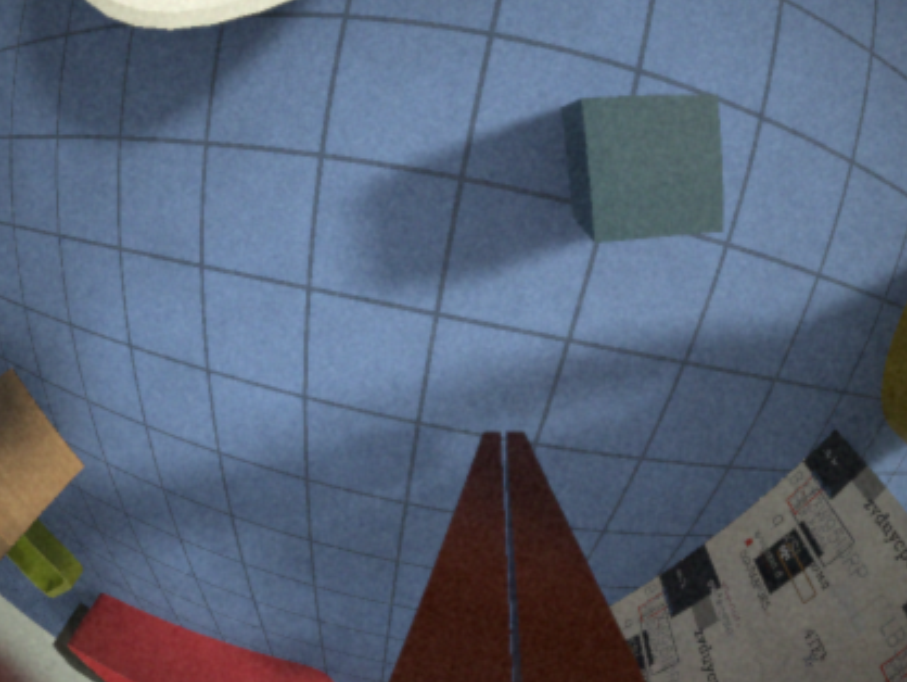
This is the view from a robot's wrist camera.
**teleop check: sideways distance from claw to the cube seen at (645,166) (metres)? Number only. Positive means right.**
0.019

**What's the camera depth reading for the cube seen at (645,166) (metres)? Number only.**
0.061

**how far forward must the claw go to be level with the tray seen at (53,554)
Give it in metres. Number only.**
0.007

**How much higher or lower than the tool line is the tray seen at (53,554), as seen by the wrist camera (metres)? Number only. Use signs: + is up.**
-0.115

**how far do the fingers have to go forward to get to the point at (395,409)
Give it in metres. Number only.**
0.010

